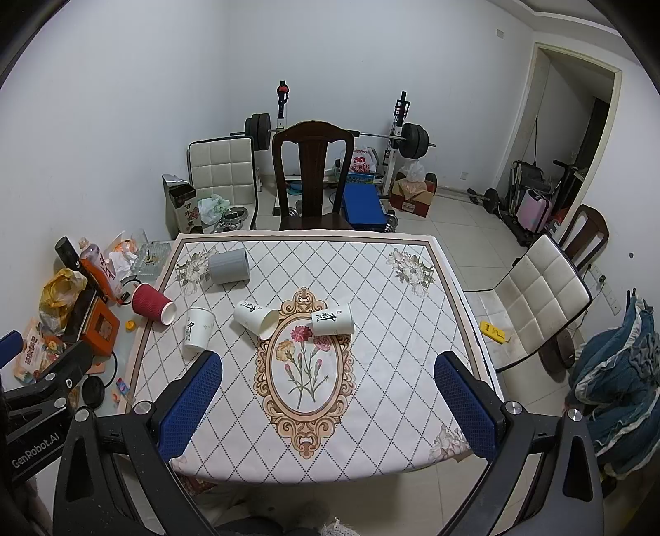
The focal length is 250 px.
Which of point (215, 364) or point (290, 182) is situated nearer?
point (215, 364)

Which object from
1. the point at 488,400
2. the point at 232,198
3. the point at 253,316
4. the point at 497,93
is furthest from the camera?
the point at 497,93

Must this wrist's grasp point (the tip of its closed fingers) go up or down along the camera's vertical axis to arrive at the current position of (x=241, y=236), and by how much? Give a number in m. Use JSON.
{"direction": "up", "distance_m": 0.176}

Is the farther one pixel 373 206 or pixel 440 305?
pixel 373 206

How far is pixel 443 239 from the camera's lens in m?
2.011

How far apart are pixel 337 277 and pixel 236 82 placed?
202.8 centimetres

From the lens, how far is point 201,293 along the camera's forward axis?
61.8 centimetres

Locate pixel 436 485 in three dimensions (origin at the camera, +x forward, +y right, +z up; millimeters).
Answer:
(810, 504, -951)

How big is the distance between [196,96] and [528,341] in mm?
2212

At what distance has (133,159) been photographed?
0.702 m

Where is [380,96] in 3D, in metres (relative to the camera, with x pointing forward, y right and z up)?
(1.782, 0.468, 1.623)

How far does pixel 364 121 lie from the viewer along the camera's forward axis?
1.967 m

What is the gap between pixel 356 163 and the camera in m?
1.944

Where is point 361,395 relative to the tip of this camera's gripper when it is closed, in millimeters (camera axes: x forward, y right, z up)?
(352, 69, -201)

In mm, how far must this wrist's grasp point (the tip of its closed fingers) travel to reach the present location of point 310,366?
418

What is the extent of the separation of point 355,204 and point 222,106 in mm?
1364

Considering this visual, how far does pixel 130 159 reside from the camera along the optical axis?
2.246 feet

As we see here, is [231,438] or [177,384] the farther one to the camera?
[231,438]

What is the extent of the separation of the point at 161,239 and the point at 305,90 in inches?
65.94

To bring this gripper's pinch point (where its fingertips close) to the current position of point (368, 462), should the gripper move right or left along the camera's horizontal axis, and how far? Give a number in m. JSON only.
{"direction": "right", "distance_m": 0.077}

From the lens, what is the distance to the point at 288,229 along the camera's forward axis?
4.464 feet

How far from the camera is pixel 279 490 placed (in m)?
0.792

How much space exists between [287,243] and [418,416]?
592 mm

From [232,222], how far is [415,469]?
133.1 centimetres

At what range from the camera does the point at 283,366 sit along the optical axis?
51.2 centimetres

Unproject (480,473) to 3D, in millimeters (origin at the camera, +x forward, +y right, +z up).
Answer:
(816, 764, -965)

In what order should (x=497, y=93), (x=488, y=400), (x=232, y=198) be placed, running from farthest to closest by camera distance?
(x=497, y=93), (x=232, y=198), (x=488, y=400)
